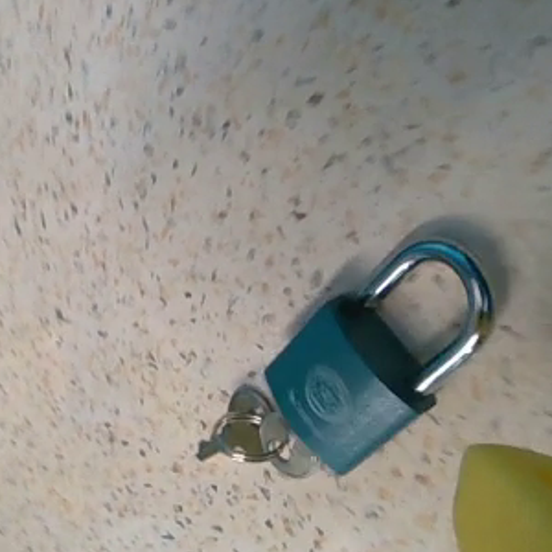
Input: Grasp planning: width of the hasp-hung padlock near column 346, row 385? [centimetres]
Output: 2.4 centimetres.
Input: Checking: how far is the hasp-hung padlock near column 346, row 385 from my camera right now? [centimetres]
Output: 12.3 centimetres.
